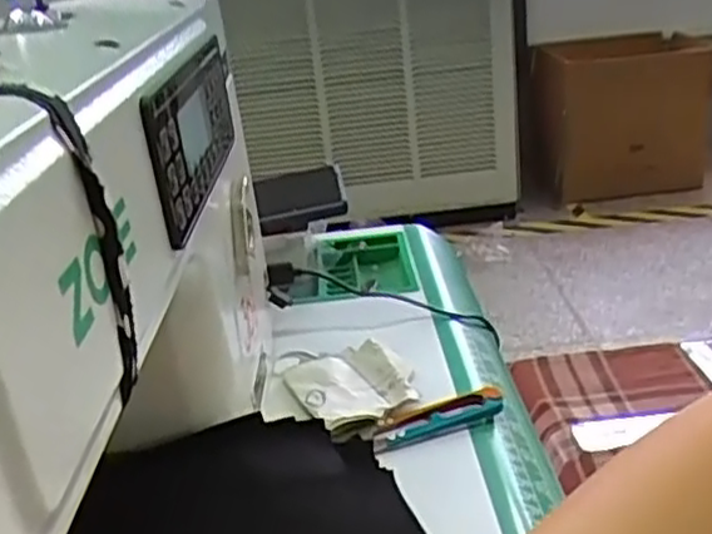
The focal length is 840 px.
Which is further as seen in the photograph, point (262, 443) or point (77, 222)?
point (262, 443)

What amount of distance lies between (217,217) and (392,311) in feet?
0.605

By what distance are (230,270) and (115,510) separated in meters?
0.134

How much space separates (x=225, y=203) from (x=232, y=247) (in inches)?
0.89

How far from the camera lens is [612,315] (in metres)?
2.689

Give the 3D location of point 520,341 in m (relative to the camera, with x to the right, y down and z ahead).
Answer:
(0.515, 0.233, 2.623)

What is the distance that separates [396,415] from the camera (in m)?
0.446

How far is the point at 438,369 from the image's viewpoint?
1.854ft

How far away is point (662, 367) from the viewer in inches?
42.40

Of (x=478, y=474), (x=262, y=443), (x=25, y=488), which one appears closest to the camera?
(x=25, y=488)

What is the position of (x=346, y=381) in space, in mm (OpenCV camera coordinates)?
(-5, 66, 484)

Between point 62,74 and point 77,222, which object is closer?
point 77,222

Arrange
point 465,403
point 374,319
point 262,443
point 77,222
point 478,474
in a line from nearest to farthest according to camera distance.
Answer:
point 77,222 < point 262,443 < point 478,474 < point 465,403 < point 374,319

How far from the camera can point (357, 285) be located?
675 millimetres

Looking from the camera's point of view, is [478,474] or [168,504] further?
[478,474]

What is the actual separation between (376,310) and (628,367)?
0.638 meters

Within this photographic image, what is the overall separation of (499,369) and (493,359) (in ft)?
0.044

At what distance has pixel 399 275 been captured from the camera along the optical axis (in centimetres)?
66.1

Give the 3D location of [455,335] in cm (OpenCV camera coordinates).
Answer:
(6.5, 4.4, 54.6)

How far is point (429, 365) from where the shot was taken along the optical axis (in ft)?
1.873

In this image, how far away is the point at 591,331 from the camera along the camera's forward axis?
2652 millimetres

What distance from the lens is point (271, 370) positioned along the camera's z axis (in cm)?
50.9

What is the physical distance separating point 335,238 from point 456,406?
11.32 inches
